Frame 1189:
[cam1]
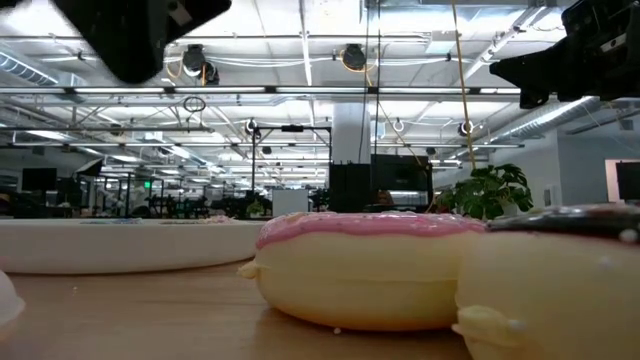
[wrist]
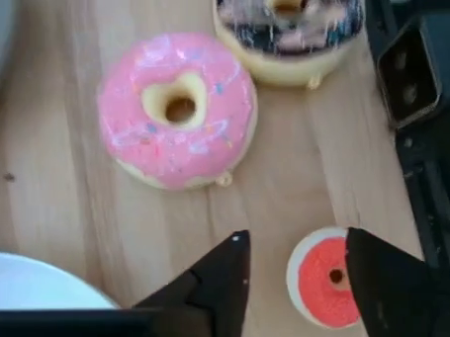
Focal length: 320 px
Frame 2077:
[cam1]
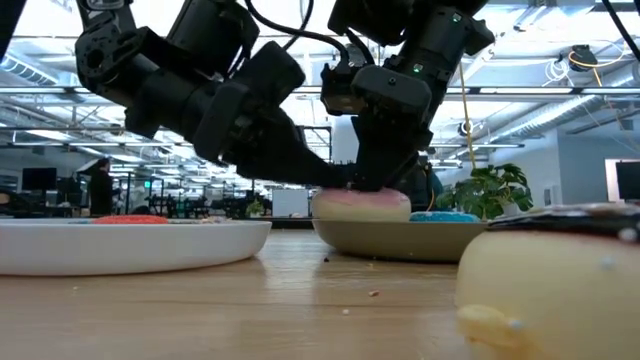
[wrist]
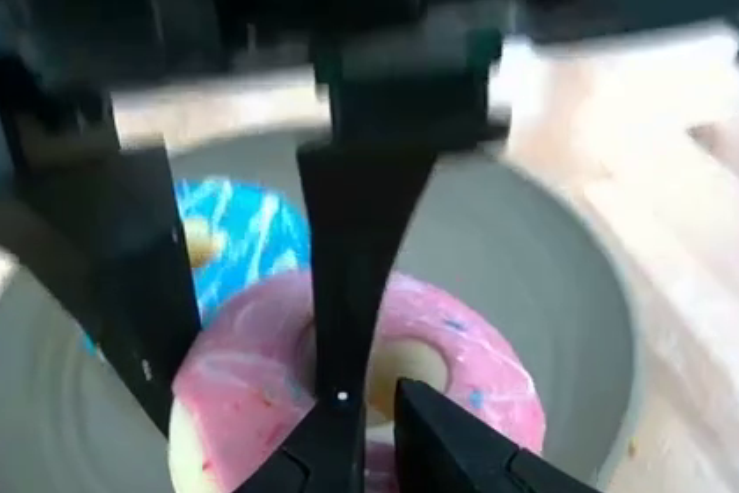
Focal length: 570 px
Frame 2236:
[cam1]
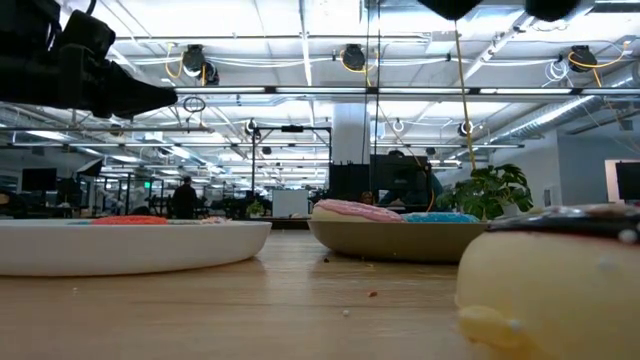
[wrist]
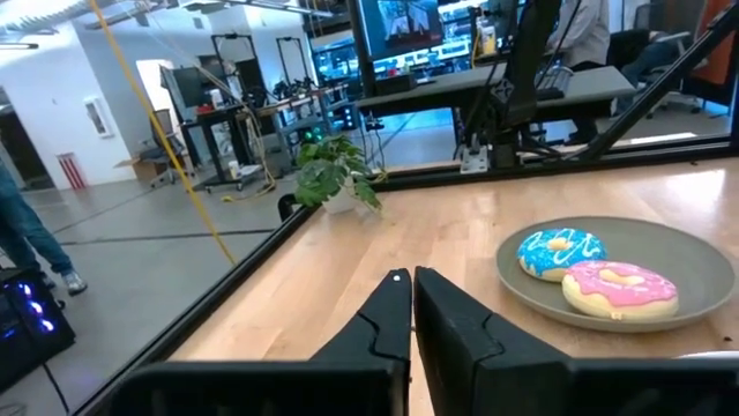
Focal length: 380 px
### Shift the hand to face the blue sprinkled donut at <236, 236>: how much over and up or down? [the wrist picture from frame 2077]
1.5 in to the left, 0.3 in up

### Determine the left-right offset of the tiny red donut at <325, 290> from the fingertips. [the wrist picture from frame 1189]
0.8 in to the right

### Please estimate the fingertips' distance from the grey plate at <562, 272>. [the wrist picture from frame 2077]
4.5 in

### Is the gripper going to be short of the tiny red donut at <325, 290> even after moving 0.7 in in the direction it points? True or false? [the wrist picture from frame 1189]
True

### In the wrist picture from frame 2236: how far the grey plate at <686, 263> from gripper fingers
15.0 in

